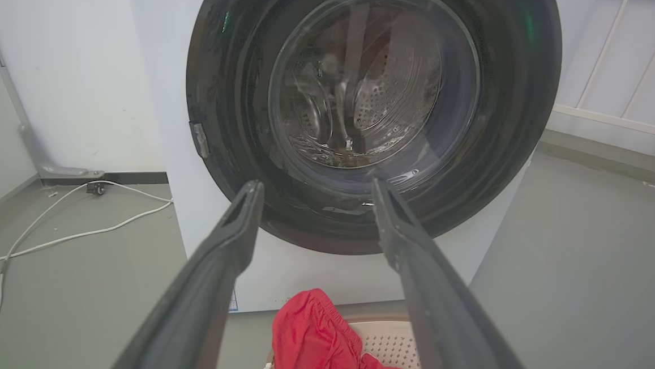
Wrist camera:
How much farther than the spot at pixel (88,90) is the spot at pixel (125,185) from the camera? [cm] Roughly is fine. 21
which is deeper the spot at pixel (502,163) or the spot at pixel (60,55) spot at pixel (60,55)
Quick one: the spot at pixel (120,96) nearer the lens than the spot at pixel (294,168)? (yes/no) no
